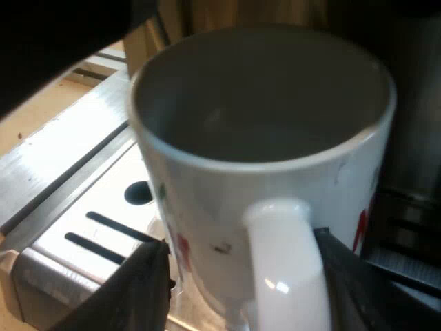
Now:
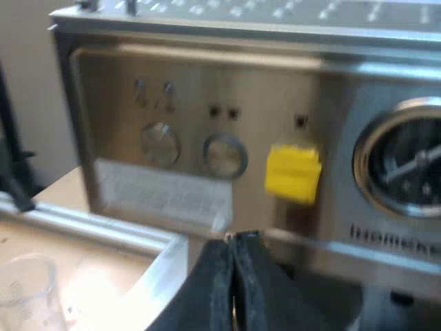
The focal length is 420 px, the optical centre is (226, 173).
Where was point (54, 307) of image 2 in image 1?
out of view
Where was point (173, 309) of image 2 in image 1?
on the gripper
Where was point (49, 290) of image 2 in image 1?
out of view
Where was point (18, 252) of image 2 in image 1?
out of view
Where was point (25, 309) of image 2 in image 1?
out of view
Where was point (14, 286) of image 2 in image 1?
out of view
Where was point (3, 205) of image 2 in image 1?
out of view
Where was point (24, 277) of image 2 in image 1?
out of view
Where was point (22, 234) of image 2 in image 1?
out of view
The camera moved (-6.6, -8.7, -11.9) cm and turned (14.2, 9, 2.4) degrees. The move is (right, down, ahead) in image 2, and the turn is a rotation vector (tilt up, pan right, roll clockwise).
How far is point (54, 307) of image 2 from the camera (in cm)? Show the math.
Match in image 1: out of view, so can't triangulate
Depth ≈ 38.6 cm
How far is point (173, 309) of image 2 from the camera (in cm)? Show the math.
Match in image 1: it moves with the camera, so can't triangulate
Depth ≈ 7.2 cm
